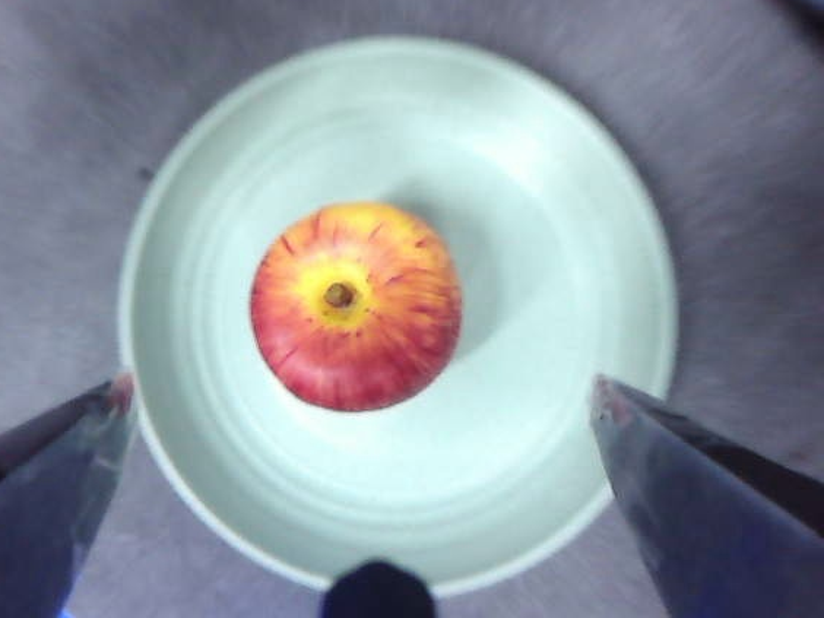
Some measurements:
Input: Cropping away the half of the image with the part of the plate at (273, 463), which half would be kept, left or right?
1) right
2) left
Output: 1
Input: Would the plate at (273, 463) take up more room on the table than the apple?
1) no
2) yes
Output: 2
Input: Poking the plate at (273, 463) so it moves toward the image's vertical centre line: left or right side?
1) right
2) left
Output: 2
